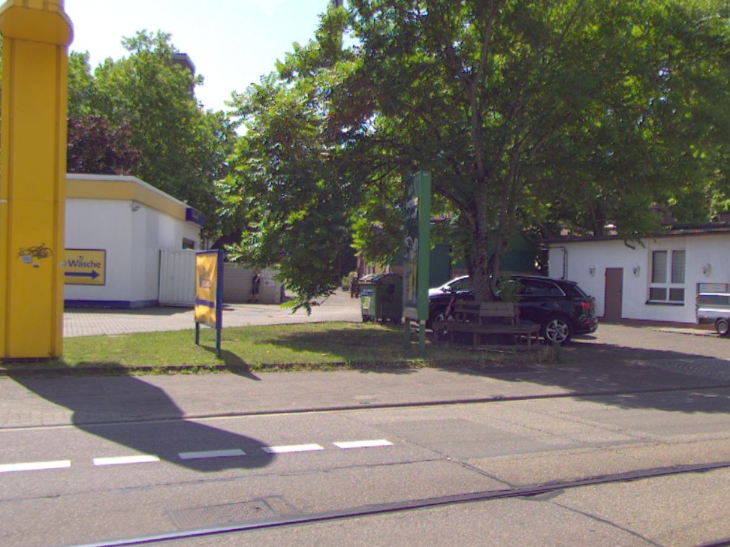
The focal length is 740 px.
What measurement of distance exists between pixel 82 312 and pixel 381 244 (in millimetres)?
8766

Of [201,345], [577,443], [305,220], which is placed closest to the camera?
[577,443]

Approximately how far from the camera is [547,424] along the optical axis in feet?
25.7

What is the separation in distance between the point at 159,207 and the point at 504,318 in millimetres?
19480

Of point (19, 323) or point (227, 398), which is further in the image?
point (19, 323)

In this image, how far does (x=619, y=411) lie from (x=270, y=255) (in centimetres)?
785

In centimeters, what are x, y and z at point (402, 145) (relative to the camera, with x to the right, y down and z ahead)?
(97, -319, 1932)

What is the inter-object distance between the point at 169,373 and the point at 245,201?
5.48m

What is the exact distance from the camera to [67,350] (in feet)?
37.5

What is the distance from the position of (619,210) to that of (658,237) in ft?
32.7

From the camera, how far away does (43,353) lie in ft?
35.9

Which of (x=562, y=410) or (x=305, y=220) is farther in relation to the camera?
(x=305, y=220)

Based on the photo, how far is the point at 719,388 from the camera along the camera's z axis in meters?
11.3

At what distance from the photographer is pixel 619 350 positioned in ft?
51.3

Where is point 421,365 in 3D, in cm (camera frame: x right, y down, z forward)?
(96, 150, 1244)

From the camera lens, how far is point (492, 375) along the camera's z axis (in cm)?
1165

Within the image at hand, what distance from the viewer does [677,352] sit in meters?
16.1

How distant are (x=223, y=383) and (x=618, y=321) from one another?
18.0 metres

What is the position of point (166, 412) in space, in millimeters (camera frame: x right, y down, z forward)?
(-2215, 1492, 8276)

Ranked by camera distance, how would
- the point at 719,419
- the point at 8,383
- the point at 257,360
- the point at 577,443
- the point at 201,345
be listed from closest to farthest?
the point at 577,443 < the point at 719,419 < the point at 8,383 < the point at 257,360 < the point at 201,345

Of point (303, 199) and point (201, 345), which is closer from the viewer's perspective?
point (201, 345)

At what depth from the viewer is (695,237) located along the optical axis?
24828mm

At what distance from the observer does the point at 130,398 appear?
8.99 m
